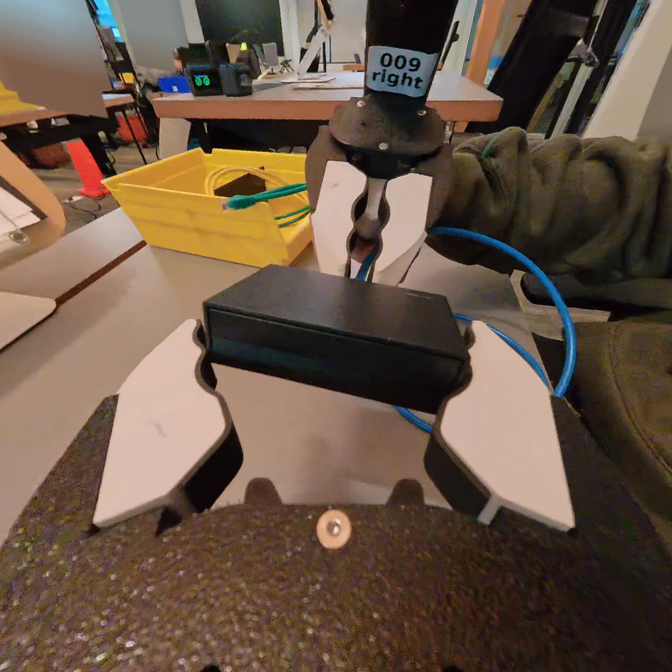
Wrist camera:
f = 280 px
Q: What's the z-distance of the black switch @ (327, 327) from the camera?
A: Approx. 8.7cm
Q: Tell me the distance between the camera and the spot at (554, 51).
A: Approx. 86.7cm
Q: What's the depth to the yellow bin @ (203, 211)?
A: Approx. 38.0cm
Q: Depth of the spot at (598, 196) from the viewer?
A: Approx. 23.0cm
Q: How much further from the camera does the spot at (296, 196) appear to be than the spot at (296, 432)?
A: Approx. 28.8cm
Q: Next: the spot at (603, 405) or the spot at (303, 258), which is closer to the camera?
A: The spot at (603, 405)
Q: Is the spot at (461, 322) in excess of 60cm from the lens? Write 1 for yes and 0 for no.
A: 0
